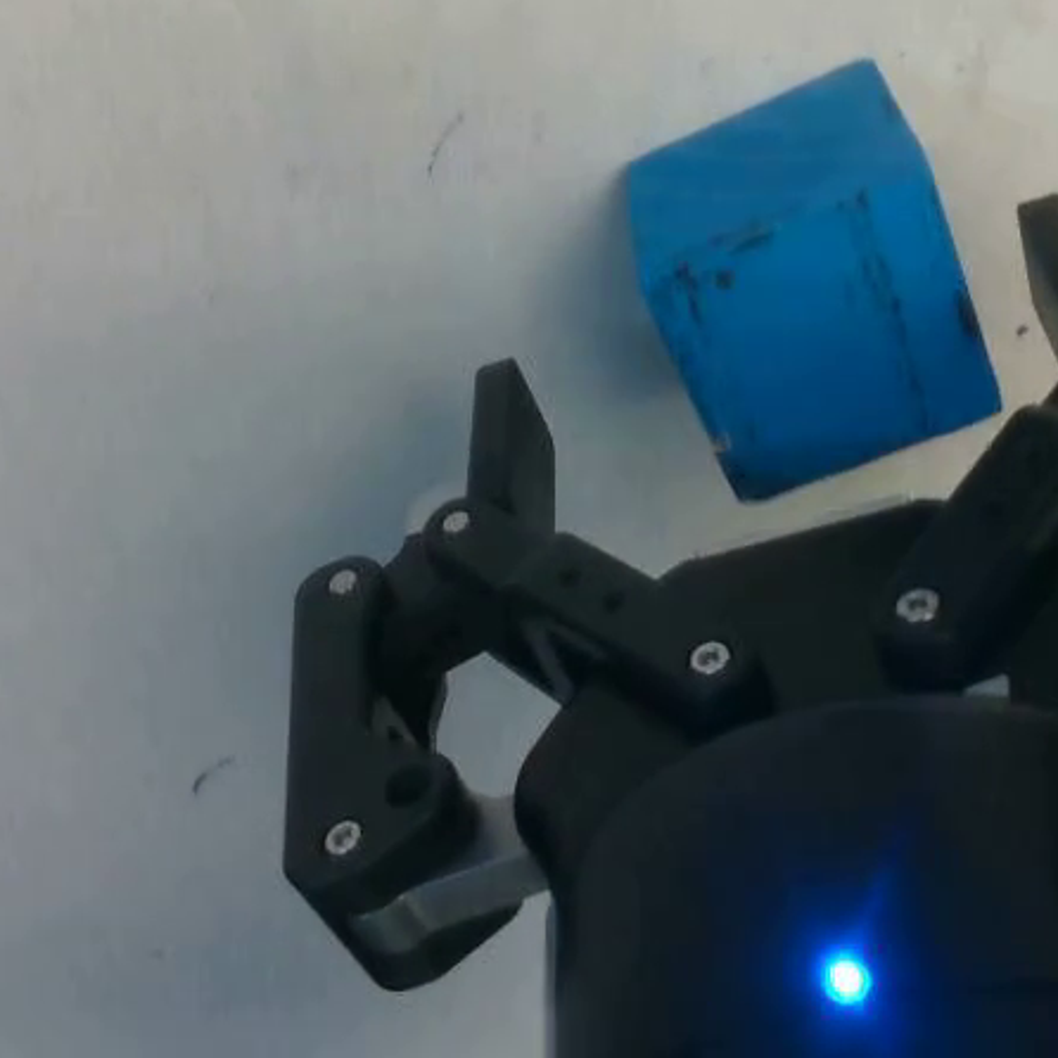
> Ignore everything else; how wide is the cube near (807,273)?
4.8 cm
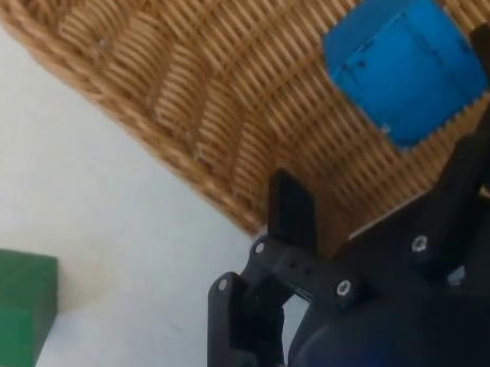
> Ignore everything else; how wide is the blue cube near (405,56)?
5.0 cm
